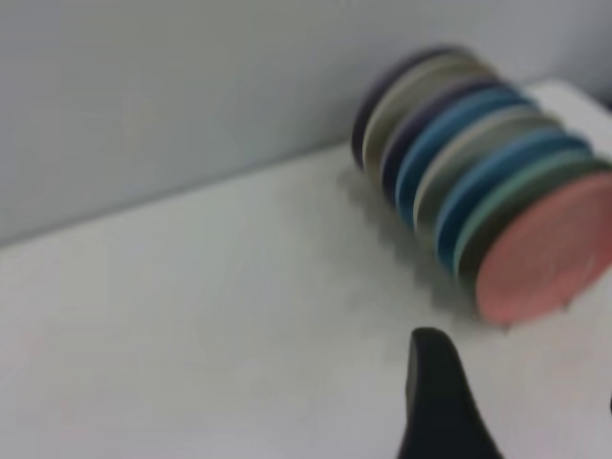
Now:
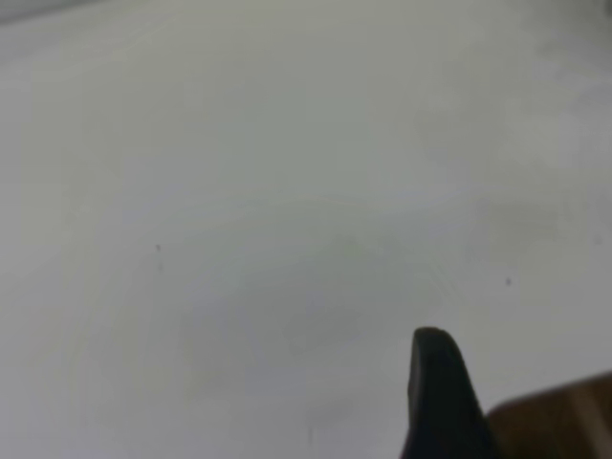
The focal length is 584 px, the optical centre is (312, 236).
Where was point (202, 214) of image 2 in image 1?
out of view
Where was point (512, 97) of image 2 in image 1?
[329, 367]
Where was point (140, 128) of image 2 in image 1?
out of view
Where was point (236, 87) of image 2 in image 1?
[52, 387]
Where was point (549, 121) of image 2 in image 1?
[364, 391]
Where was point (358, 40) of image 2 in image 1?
[180, 318]
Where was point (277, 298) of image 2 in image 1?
out of view
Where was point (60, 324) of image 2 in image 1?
out of view
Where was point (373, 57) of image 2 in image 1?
[197, 336]
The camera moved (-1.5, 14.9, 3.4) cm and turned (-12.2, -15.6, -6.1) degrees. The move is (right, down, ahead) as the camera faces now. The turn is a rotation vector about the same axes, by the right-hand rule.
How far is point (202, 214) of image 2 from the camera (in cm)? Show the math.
In image 1: out of view, so can't triangulate
Estimated depth ≈ 52.1 cm
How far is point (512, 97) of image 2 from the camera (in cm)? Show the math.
In image 1: (329, 367)
Lens distortion: small
Corrected for the turn = (329, 367) rotated by (12.2, 15.6, 6.1) degrees = (483, 253)
Shift in y = 253 - 97 = 156 px
Pixels from centre = 253 - 236 = 17 px
Depth = (focal length * move down - pixels from centre * move ahead) / shift = (584 * 14.9 - 17 * 3.4) / 156 = (8701.6 - 57.8) / 156 = 8643.8 / 156 = 55.4 cm
